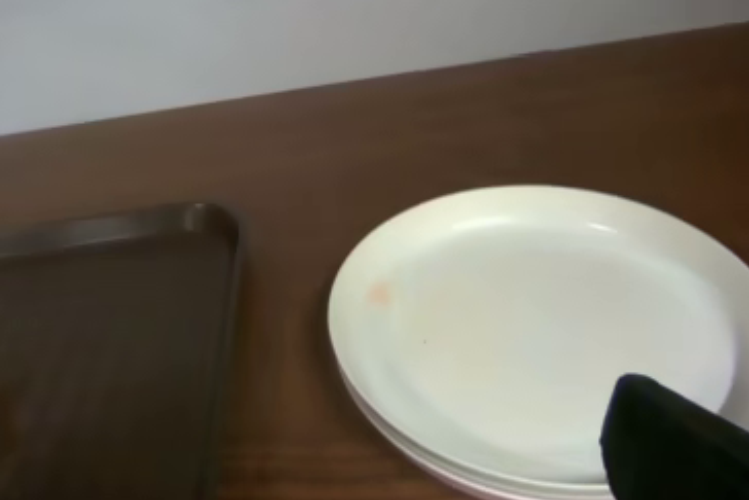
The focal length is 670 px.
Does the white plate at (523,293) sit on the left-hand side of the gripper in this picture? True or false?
False.

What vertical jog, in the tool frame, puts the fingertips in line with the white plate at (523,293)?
Down 12.6 centimeters.

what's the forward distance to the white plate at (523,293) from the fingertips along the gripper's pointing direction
20.2 centimeters.

